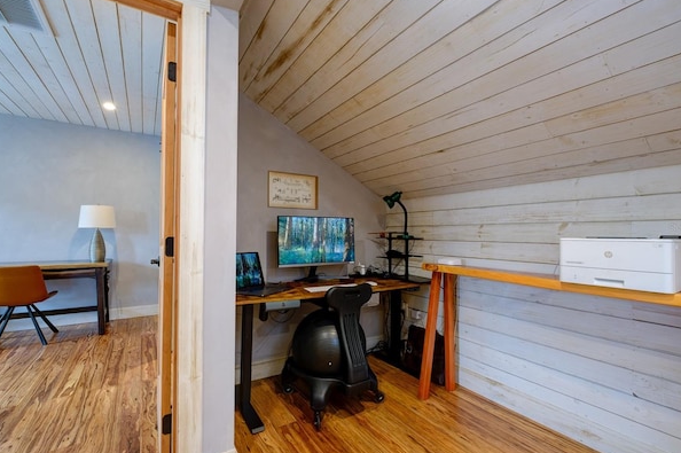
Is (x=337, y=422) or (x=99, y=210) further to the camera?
(x=99, y=210)

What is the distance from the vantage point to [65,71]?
2338mm

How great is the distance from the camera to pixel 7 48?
205cm

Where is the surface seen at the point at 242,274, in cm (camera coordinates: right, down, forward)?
(-71, 35, 227)

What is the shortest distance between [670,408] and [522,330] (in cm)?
71

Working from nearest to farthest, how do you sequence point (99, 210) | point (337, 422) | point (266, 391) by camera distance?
point (337, 422) < point (266, 391) < point (99, 210)

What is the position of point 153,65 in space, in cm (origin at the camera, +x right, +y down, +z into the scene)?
(-135, -116, 227)

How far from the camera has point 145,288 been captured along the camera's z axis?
3.98 meters

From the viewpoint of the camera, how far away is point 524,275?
65.2 inches

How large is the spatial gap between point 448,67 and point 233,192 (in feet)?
3.99

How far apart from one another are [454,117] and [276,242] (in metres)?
1.60

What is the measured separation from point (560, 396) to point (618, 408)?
10.9 inches

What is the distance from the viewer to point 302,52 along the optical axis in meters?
1.84

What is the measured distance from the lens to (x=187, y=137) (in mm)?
1393

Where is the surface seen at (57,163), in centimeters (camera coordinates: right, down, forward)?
(-318, -71, 356)

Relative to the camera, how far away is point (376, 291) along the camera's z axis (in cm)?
233

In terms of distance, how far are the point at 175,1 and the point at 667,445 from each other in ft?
9.96

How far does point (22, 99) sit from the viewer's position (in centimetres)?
290

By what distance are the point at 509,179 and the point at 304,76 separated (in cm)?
150

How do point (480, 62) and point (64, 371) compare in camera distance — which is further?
point (64, 371)

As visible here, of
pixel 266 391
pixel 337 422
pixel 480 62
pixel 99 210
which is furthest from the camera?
pixel 99 210

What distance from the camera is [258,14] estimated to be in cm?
172

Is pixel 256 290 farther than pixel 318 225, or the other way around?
pixel 318 225
